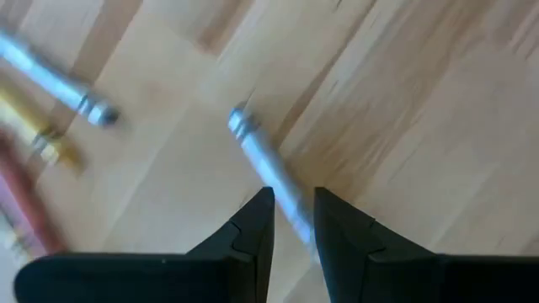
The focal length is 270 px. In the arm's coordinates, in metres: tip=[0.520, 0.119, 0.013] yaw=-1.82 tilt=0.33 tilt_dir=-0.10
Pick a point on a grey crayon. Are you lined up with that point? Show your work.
Grey crayon: pixel (269, 172)
Going straight down, the gripper lands at: (295, 195)
Offset right in the picture ≈ -0.012 m
Offset up in the picture ≈ 0.010 m
Picture right, in the arm's axes = (cos(yaw), sin(yaw)) = (cos(-1.82), sin(-1.82)) = (-0.247, -0.969)
Picture up, in the arm's axes = (-sin(yaw), cos(yaw)) = (0.969, -0.247)
Move = offset right × picture right + offset up × picture up = -0.012 × (-0.247, -0.969) + 0.010 × (0.969, -0.247) = (0.013, 0.009) m
New position = tip + move = (0.520, 0.119) + (0.013, 0.009) = (0.533, 0.128) m
Distance to move = √(0.013² + 0.009²) = 0.016 m
Lined up (within 0.02 m)? 0.016 < 0.02, so yes
